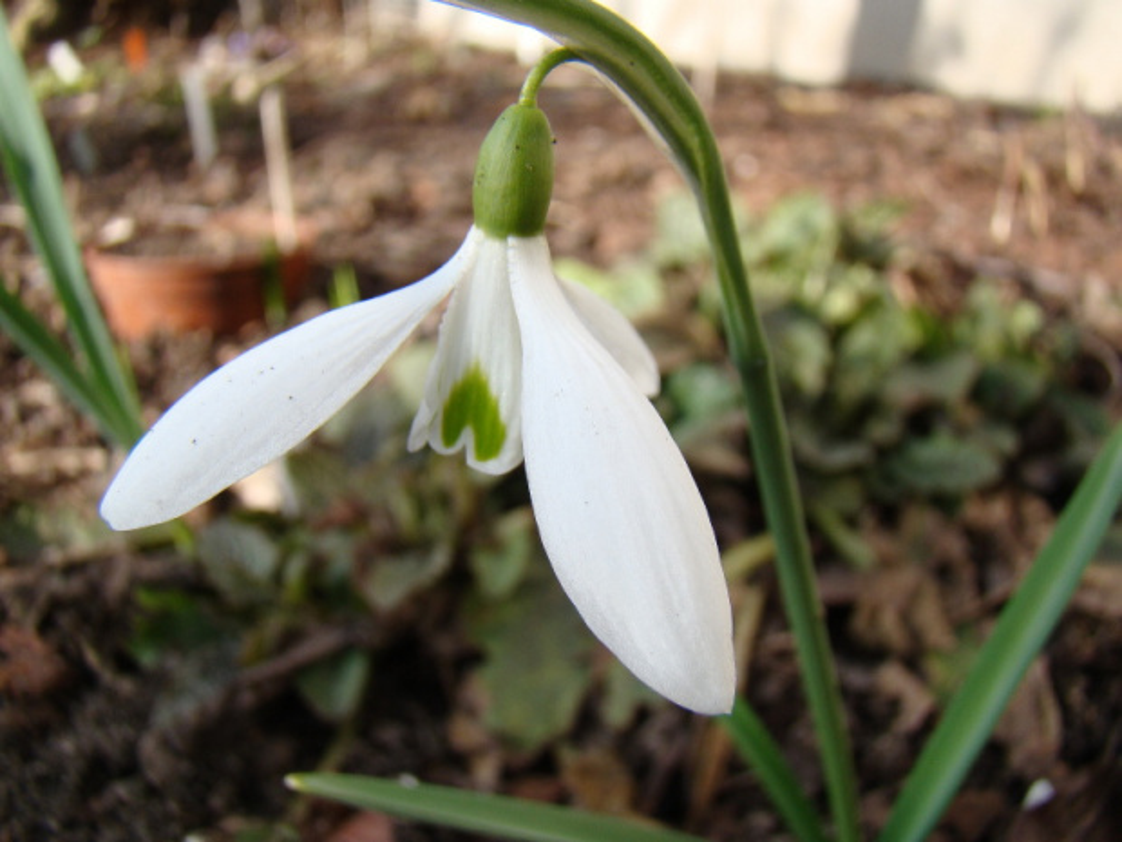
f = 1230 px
Judging from the image, the outer white petal seen at [619, 504] is about 2.5 centimetres long.
The range from the camera to the outer white petal seen at [619, 504] is 6.0 centimetres.
